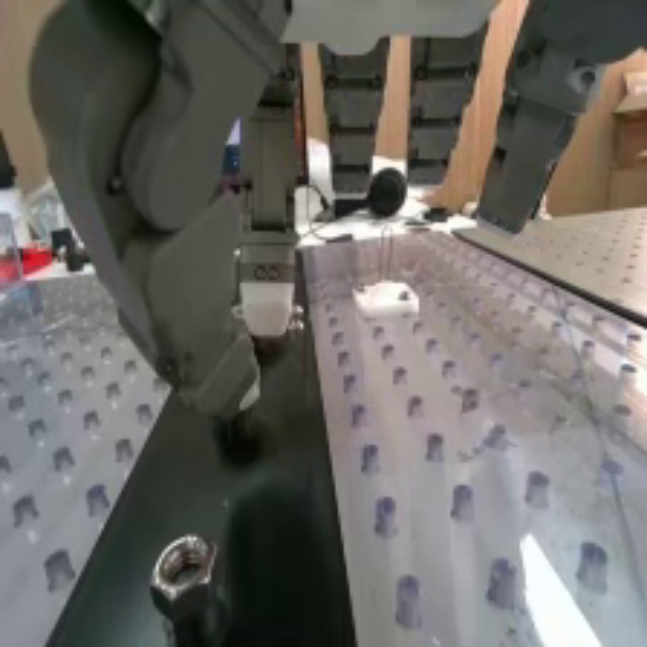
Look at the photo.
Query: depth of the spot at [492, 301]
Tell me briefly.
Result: The distance between the lens and the spot at [492, 301] is 26.6 cm.
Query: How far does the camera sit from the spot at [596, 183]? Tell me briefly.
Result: In camera coordinates, the spot at [596, 183] has a depth of 285.1 cm.
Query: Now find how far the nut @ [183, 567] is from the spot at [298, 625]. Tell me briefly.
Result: The Euclidean distance from the spot at [298, 625] to the nut @ [183, 567] measures 2.7 cm.
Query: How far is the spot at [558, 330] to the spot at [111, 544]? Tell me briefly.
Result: The distance from the spot at [558, 330] to the spot at [111, 544] is 22.2 cm.
